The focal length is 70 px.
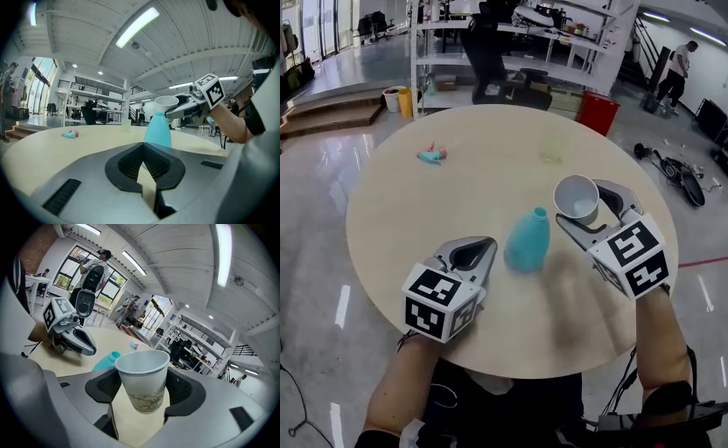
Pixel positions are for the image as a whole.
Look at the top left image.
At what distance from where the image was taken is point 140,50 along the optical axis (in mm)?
1632

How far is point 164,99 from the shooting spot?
238mm

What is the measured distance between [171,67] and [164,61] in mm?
442

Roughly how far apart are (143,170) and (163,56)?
2646 mm

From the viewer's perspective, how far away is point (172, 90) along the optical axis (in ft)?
14.260

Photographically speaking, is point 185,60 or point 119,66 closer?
point 185,60

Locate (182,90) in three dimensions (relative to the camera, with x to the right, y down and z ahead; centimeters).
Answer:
(295.7, -145.4, 412.0)

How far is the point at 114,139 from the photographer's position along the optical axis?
12.36 inches

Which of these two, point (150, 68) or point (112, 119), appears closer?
point (150, 68)

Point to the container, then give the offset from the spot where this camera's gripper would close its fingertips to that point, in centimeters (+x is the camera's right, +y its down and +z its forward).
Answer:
(157, 129), offset (3.1, -1.0, 3.9)

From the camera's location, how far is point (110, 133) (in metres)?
0.418

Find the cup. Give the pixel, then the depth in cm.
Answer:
[166,102], 23.8 cm

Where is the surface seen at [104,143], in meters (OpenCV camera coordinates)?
(-0.156, 0.139, 0.244)

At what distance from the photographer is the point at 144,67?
243.5 cm

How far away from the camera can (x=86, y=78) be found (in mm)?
1455

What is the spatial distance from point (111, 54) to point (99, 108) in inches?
74.56

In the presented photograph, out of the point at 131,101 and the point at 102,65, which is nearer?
the point at 102,65

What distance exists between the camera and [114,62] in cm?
213.2

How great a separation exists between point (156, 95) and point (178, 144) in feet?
16.416
